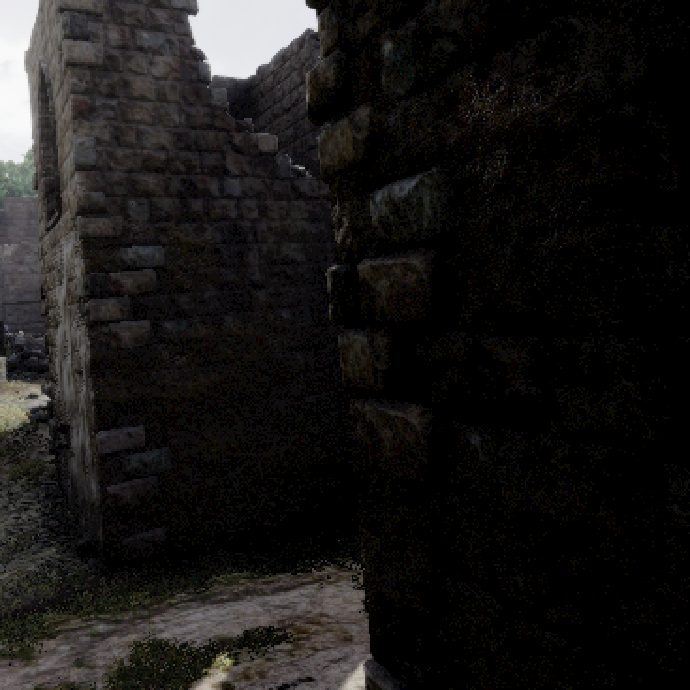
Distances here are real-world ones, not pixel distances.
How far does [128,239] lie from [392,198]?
25.6 feet

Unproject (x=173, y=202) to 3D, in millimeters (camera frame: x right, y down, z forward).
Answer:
(-2944, -2526, 10257)

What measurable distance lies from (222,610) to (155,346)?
4.20 m

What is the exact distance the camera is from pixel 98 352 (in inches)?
384

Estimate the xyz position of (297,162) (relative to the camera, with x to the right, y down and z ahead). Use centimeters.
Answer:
(-118, -467, 1475)

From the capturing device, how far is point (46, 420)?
18756mm

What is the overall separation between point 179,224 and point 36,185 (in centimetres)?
593

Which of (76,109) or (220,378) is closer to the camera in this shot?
(76,109)

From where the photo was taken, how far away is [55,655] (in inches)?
287

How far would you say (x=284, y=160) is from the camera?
36.8 ft

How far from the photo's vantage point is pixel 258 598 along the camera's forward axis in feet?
28.3

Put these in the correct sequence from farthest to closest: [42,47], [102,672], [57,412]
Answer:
[57,412] > [42,47] > [102,672]

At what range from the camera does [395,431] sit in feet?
11.2

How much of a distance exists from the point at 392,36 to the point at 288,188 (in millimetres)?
8523

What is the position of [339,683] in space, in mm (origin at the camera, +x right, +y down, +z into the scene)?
(-43, 3362, 6572)

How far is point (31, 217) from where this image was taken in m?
44.6

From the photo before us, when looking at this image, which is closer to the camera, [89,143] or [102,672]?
[102,672]

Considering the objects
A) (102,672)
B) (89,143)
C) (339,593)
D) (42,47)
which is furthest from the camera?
(42,47)

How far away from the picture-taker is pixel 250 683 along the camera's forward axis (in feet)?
21.9

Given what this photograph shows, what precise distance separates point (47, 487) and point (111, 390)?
6.19 m

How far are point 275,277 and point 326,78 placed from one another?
784 cm

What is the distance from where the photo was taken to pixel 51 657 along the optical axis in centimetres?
725

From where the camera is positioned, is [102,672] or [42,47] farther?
[42,47]
